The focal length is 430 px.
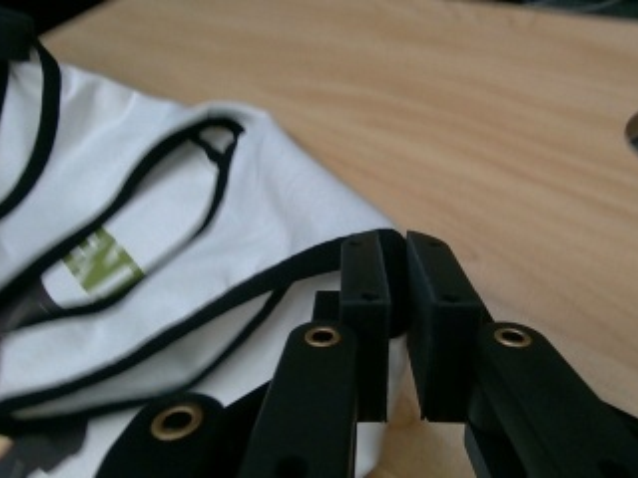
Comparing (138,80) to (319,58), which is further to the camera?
(138,80)

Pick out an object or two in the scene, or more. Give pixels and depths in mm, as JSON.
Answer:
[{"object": "shirt", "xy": [258, 200], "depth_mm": 197}]

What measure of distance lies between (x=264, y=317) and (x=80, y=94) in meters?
0.217

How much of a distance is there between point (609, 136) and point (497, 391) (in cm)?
17.5

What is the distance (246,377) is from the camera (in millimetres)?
145

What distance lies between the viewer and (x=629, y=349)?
0.416ft

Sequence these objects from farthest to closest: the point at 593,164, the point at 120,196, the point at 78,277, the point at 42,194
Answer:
the point at 42,194
the point at 120,196
the point at 78,277
the point at 593,164

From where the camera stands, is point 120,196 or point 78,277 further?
point 120,196

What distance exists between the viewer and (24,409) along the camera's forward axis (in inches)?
5.99

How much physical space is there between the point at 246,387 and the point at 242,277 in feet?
0.140

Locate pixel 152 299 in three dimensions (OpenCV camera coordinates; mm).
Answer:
(-64, 24, 173)

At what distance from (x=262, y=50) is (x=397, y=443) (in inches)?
11.48

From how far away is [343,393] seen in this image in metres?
0.057

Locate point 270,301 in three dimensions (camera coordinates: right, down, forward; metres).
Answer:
(-0.018, 0.023, 0.162)

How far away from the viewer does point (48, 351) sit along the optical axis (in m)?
0.172

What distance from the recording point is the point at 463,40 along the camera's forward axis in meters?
0.264

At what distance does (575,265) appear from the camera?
149mm

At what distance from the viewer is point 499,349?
65 millimetres
